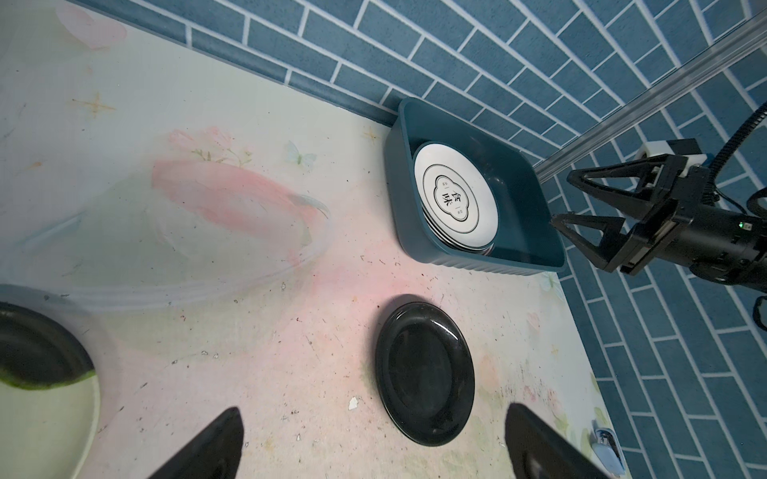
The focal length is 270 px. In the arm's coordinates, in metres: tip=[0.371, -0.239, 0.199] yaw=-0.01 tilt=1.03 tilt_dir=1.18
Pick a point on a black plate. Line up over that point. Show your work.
Black plate: pixel (424, 368)
Where the gripper would land: (260, 410)
Offset right in the picture ≈ 0.184 m
Offset up in the picture ≈ 0.039 m
Picture right, in the arm's axes = (cos(yaw), sin(yaw)) = (cos(-0.01), sin(-0.01)) = (1.000, -0.010)
Picture up, in the arm's axes = (-sin(yaw), cos(yaw)) = (0.010, 1.000)
Move = offset right · picture right + offset up · picture up = 0.184 · (1.000, -0.010) + 0.039 · (0.010, 1.000) = (0.184, 0.037) m
Target = tip + move = (0.371, -0.239) + (0.184, 0.037) = (0.555, -0.202) m
Length of the move = √(0.184² + 0.037²) = 0.188 m
Already lined up (within 0.02 m)? 0.188 ≥ 0.02, so no
